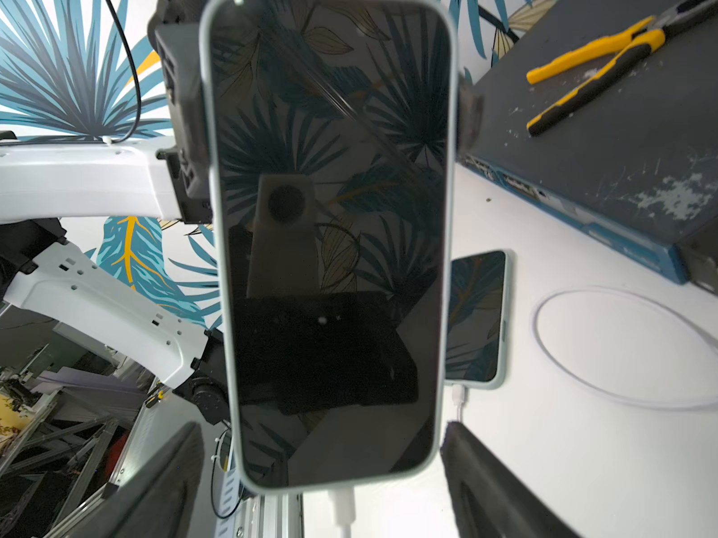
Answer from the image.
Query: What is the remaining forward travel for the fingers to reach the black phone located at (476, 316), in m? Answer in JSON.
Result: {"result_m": 0.20}
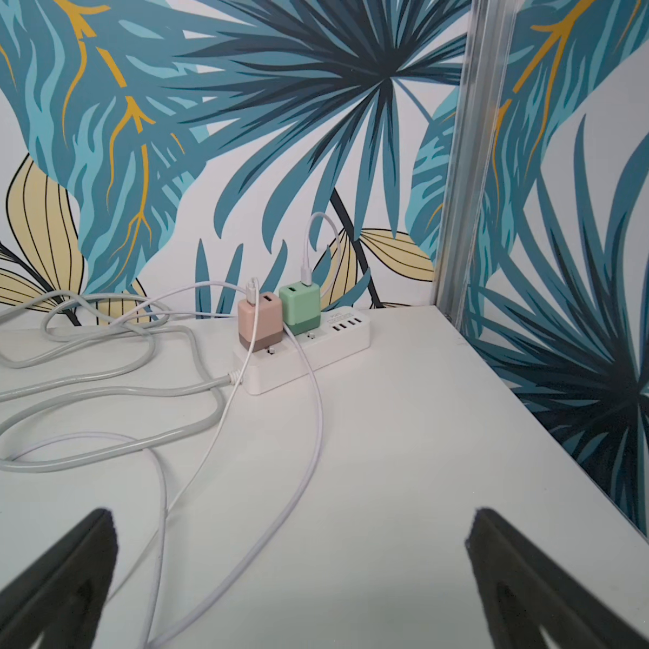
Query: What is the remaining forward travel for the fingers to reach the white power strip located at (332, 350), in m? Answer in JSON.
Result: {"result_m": 0.28}
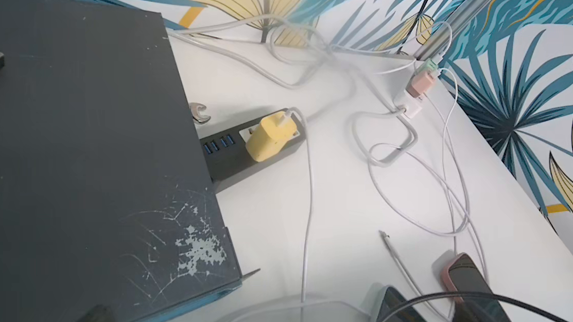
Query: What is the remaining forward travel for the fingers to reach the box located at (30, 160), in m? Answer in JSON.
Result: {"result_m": 0.15}
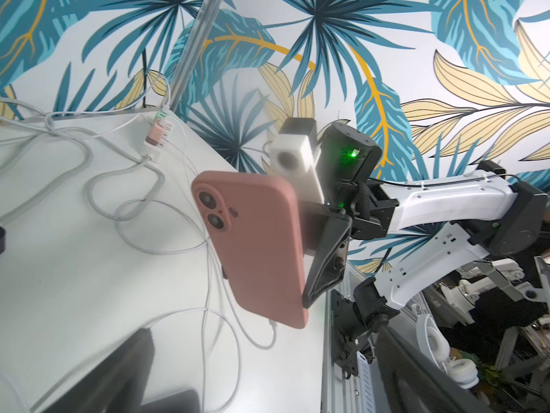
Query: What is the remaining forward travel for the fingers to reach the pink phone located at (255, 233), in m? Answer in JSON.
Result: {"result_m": 0.07}
